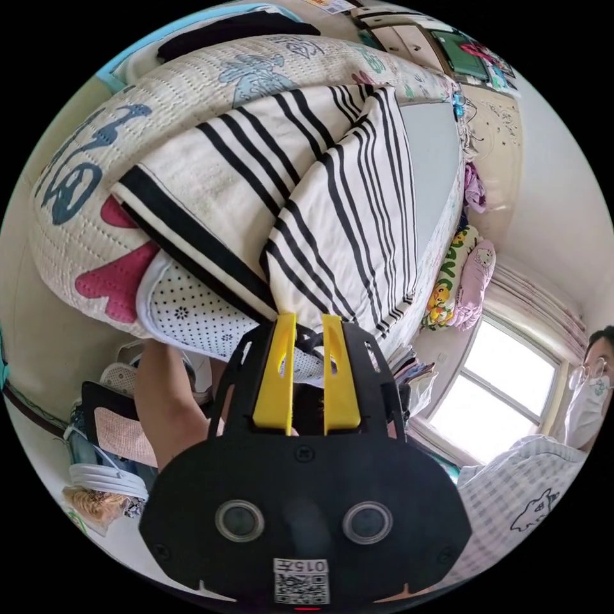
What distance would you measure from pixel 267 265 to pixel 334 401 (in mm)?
98

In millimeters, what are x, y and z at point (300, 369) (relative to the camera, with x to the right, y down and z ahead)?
(-15, 86, 267)

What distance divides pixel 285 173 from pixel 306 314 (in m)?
0.13

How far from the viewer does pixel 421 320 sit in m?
1.45

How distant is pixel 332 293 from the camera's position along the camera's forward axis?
213 millimetres

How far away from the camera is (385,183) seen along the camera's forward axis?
189mm

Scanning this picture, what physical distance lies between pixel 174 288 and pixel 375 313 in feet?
1.11

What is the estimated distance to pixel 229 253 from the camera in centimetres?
10.7

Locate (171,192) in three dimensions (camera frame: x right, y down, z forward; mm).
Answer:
(-74, -64, 65)

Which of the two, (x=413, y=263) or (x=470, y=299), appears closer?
(x=413, y=263)

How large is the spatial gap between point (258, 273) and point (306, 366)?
0.18m

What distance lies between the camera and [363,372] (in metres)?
0.08

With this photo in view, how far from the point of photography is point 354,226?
0.604 ft

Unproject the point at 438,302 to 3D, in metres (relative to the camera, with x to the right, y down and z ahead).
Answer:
(0.967, -0.082, 1.152)

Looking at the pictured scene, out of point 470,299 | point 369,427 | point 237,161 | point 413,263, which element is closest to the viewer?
point 369,427

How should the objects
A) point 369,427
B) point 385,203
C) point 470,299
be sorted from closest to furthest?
point 369,427, point 385,203, point 470,299

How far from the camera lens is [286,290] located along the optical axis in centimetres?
14.8

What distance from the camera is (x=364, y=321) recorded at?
0.33m

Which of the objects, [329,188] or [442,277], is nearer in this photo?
[329,188]

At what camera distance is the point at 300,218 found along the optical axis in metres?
0.13

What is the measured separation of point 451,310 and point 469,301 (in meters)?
0.16

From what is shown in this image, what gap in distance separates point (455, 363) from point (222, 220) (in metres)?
2.01

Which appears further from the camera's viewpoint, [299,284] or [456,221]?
[456,221]
